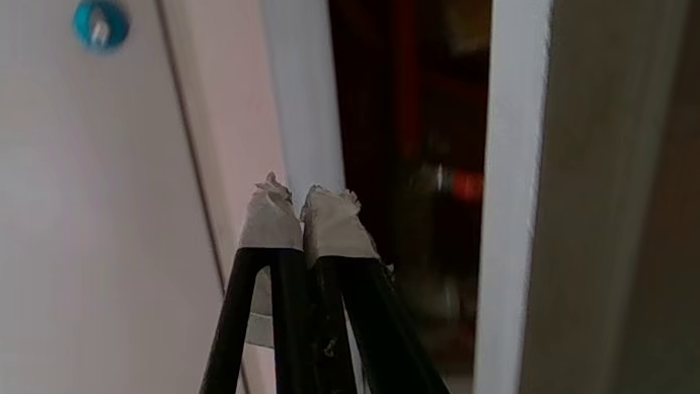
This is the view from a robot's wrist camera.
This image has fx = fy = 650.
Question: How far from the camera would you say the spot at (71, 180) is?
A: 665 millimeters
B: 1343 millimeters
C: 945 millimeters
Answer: A: 665 millimeters

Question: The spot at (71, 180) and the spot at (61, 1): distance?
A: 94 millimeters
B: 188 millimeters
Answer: B: 188 millimeters

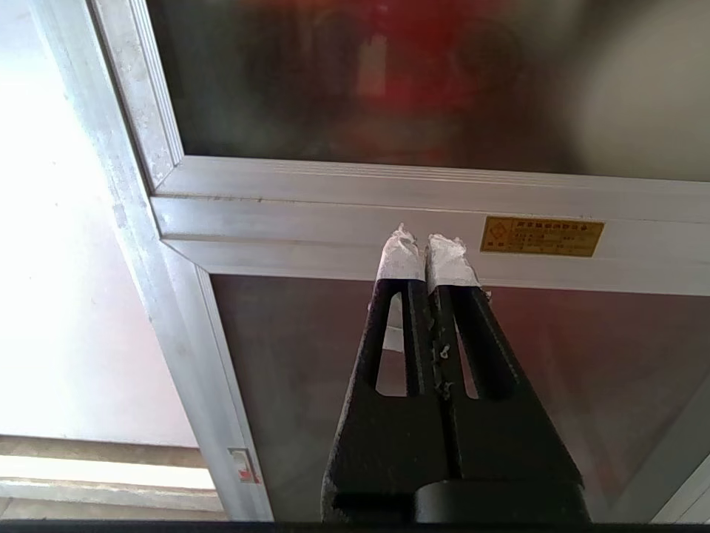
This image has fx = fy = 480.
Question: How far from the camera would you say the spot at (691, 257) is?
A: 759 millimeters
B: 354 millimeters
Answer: B: 354 millimeters

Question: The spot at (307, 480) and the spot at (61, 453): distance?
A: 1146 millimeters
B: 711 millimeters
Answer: B: 711 millimeters

